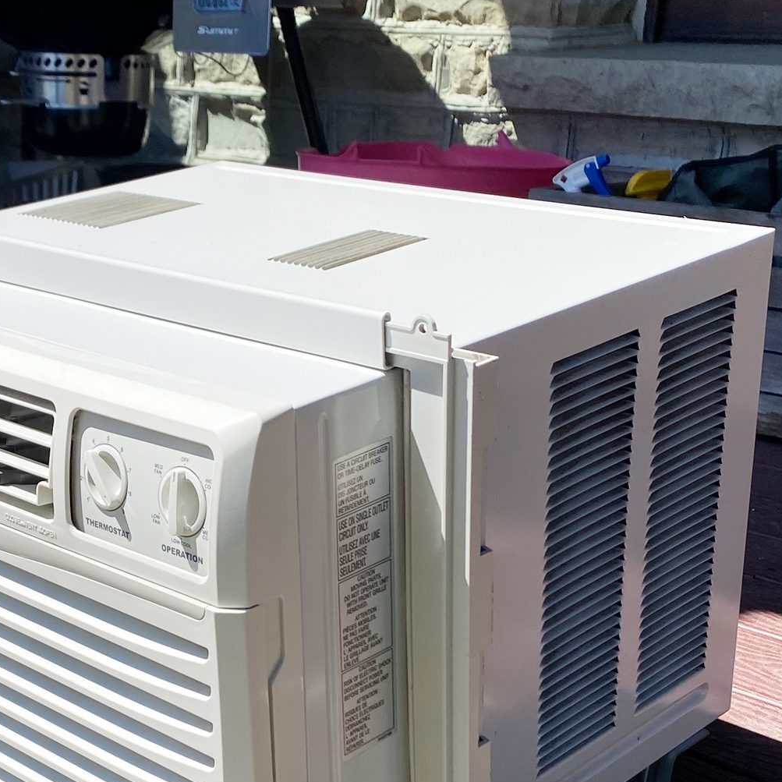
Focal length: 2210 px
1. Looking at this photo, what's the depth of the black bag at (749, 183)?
2.75 meters.
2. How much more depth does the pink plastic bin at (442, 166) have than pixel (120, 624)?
1.30 meters.
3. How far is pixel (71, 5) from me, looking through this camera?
3.63 meters.
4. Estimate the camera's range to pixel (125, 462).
1.54 meters.
